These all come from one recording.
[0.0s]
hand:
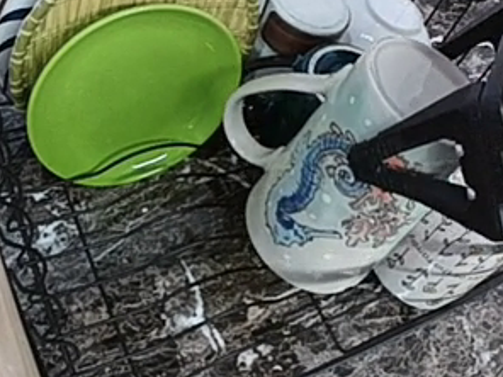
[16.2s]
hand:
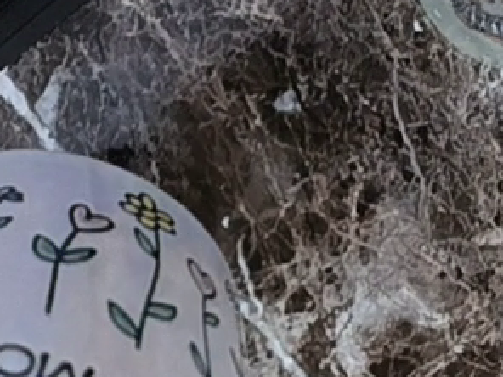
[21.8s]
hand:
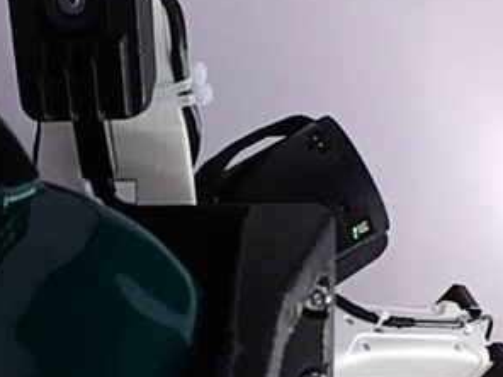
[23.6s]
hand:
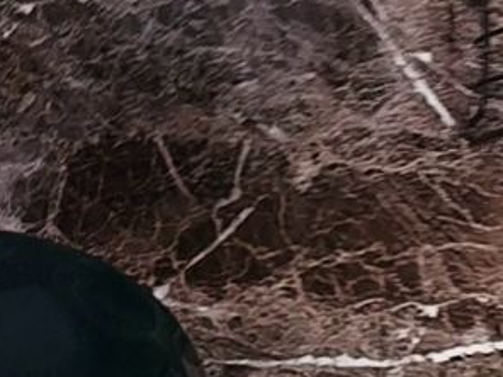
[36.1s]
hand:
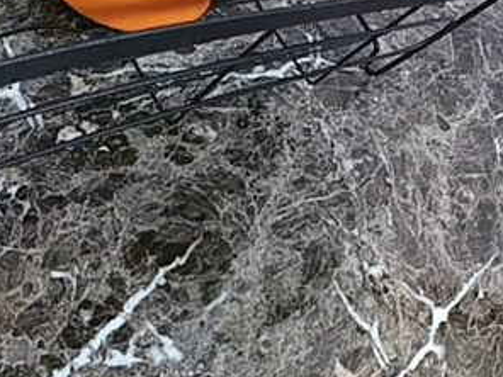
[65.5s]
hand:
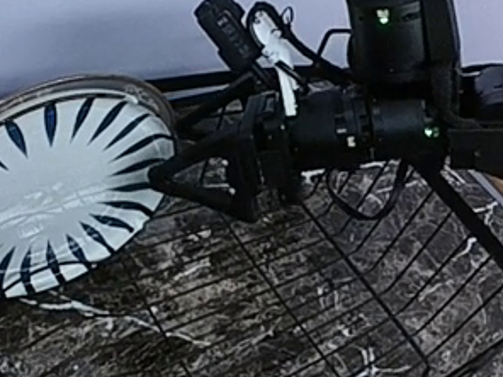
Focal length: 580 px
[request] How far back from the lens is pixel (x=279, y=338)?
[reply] 508 millimetres
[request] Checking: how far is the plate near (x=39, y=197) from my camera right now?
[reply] 393 millimetres
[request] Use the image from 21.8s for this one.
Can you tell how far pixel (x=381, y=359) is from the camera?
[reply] 337 millimetres
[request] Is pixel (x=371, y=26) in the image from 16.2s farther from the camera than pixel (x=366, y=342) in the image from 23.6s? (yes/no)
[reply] no
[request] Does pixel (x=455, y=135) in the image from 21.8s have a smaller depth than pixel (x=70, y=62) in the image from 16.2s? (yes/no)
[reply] no
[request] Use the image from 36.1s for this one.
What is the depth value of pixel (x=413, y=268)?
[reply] 420 millimetres
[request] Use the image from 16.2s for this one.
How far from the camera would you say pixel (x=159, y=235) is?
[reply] 97 millimetres
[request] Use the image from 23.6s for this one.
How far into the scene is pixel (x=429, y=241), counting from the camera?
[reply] 295 millimetres
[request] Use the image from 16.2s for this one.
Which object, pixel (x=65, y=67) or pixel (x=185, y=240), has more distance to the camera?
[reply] pixel (x=65, y=67)
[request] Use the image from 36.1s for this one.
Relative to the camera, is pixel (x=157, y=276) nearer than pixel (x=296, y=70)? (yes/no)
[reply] yes
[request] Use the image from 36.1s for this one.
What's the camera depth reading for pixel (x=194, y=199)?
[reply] 352 millimetres
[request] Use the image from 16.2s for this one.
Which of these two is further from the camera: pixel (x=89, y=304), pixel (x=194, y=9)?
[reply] pixel (x=194, y=9)
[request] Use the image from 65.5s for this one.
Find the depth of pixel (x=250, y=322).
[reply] 511 millimetres
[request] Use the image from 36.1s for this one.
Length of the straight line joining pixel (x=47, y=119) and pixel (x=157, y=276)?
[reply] 112 millimetres
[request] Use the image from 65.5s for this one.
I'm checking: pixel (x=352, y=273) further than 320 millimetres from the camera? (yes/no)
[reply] yes
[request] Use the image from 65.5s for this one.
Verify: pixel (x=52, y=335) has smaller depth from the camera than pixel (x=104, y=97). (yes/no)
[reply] no
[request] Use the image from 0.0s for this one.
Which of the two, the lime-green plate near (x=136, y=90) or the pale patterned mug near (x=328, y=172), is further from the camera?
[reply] the lime-green plate
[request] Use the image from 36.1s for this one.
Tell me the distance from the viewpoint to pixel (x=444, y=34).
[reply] 554 millimetres
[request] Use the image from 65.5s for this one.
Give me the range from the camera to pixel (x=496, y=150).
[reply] 350 millimetres
